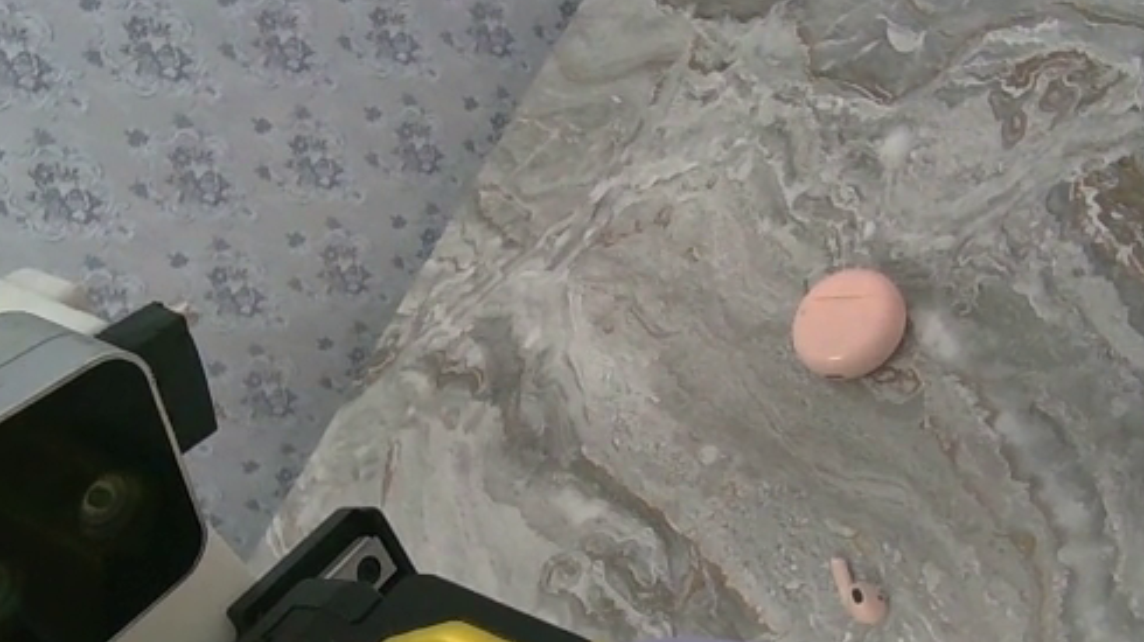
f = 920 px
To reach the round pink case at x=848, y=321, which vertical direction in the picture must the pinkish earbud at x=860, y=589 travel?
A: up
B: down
A

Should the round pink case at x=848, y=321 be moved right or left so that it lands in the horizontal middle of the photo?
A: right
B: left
B

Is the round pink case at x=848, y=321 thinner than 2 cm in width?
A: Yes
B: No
B

